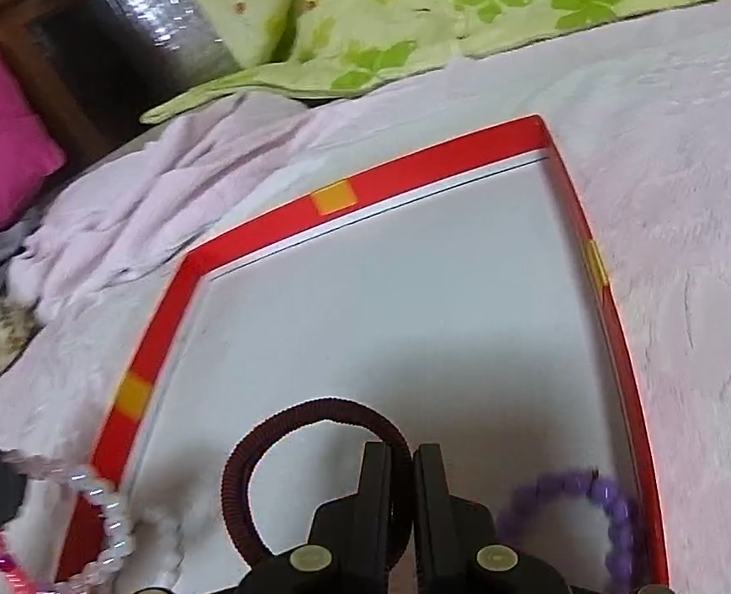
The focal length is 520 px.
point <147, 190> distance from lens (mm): 515
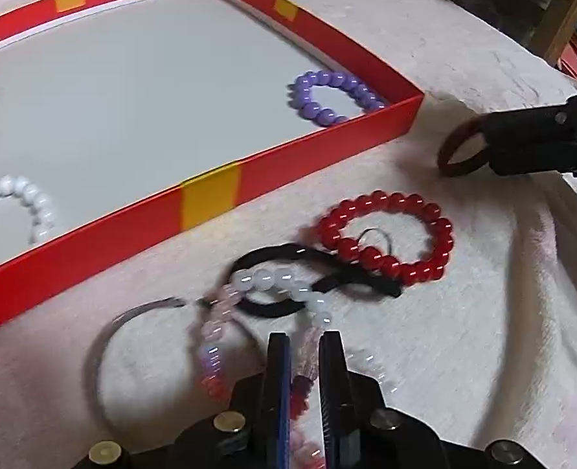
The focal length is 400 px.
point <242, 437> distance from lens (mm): 75
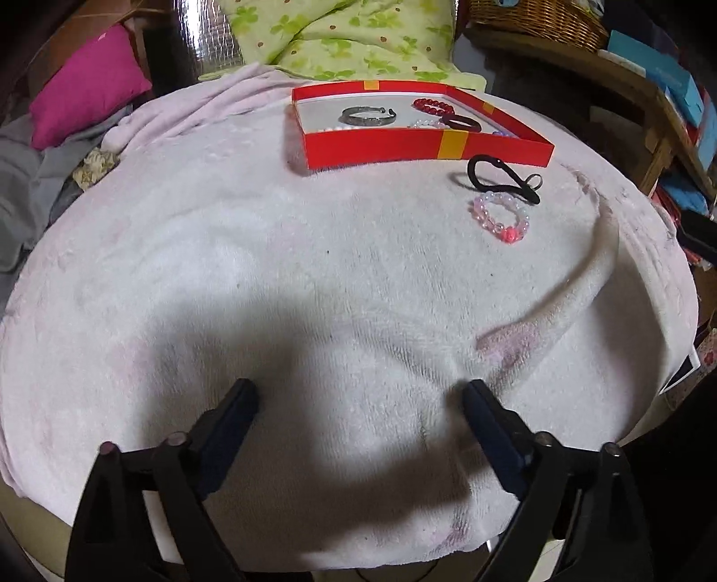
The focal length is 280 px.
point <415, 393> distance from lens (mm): 107
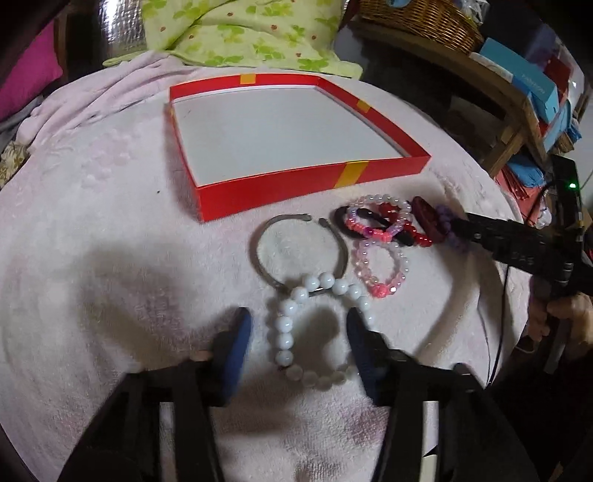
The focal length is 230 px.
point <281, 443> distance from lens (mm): 90
